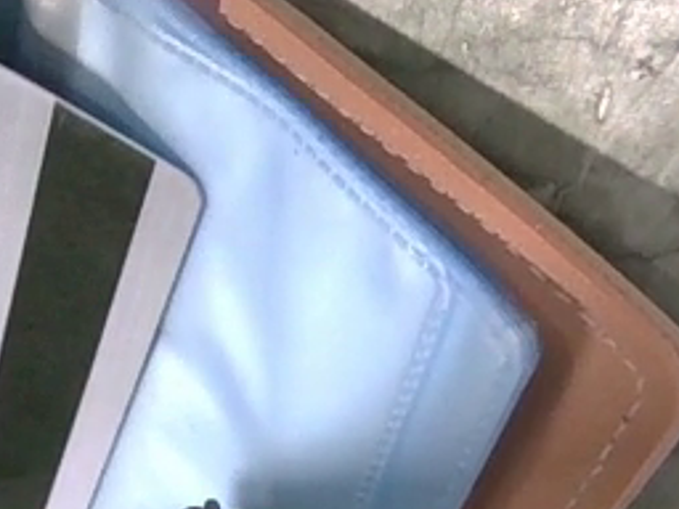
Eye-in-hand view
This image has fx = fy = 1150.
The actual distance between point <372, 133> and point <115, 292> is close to 0.045 m.
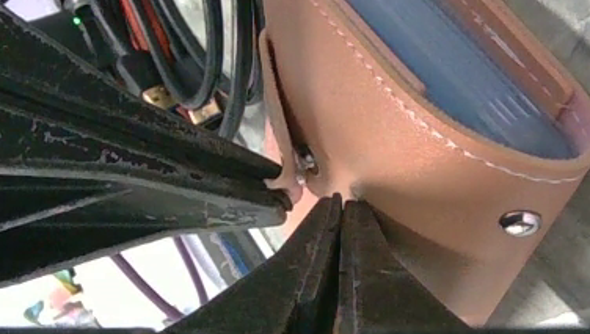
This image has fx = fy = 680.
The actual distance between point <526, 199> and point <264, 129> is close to 0.165 m.
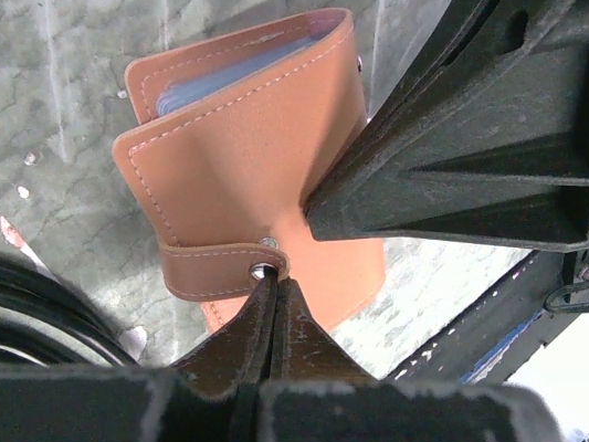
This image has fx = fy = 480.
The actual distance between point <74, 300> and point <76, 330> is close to 0.009 m.
